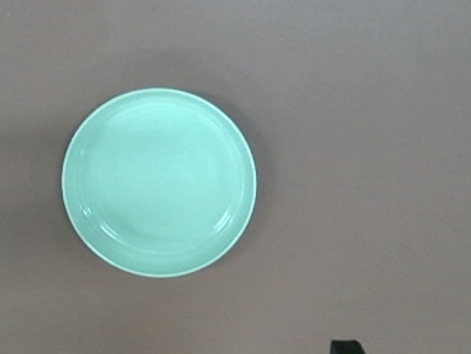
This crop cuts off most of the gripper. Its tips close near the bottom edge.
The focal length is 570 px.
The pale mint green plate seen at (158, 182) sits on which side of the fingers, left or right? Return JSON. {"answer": "left"}
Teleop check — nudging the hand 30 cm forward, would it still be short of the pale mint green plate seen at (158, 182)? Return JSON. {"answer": true}
